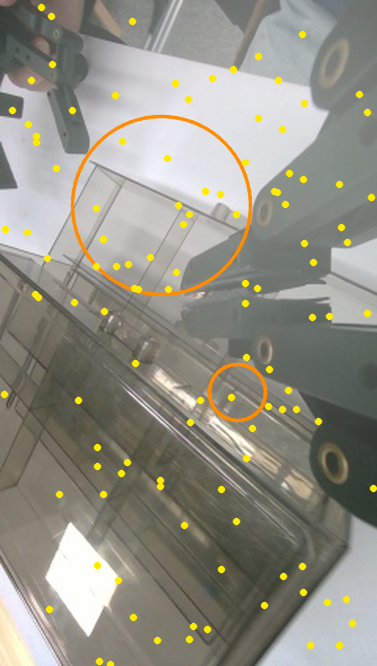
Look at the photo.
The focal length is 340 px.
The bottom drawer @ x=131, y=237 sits 11.1 inches from the camera.
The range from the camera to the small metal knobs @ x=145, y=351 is 6.2 inches.
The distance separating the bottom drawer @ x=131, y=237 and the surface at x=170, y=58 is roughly 6.0 inches.
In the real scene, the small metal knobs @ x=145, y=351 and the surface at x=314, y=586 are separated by 4.2 inches, point to point.
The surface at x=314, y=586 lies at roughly 4.1 inches from the camera.
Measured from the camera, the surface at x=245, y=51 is 16.0 inches away.
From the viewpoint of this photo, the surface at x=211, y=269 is 3.5 inches away.
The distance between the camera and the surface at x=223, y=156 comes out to 9.7 inches.
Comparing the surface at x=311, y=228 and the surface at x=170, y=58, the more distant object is the surface at x=170, y=58.
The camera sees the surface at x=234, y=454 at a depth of 4.7 inches.
